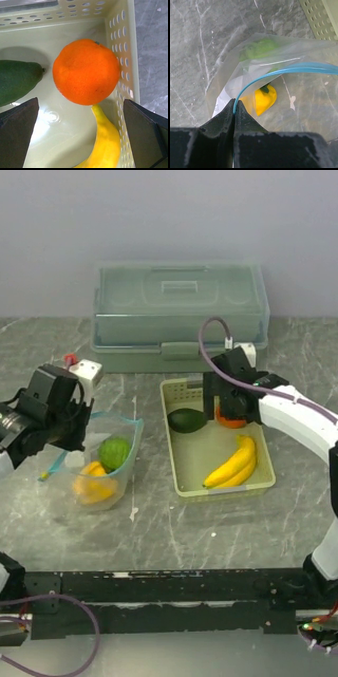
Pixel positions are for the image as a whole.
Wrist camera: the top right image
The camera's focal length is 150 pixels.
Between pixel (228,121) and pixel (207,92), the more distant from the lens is pixel (207,92).
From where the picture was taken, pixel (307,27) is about 31.6 centimeters away.
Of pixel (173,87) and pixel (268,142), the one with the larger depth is pixel (173,87).
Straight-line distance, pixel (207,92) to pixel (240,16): 16.9 centimeters.
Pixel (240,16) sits 29.8 centimeters from the camera.
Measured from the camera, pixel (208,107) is 32.1 centimeters away.
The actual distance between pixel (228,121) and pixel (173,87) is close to 26.8 centimeters.
